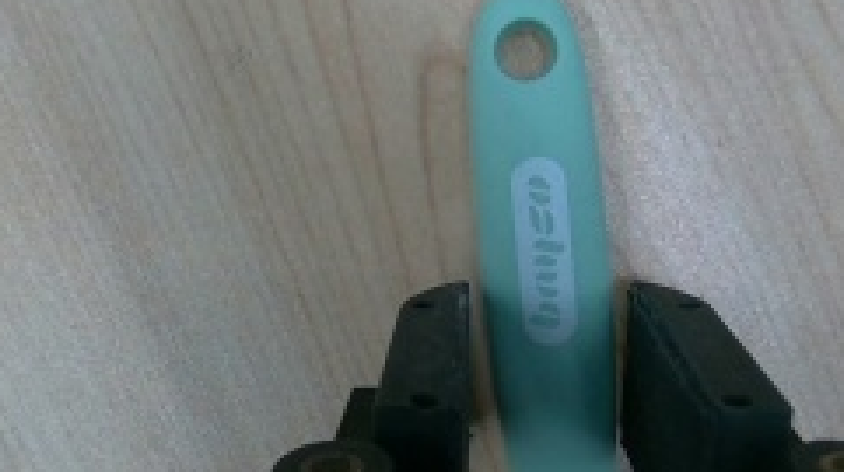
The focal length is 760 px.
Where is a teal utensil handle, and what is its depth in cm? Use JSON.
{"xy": [534, 162], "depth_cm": 10.2}
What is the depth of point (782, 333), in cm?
11.1
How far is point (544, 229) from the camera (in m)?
0.096
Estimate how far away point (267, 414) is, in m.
0.113
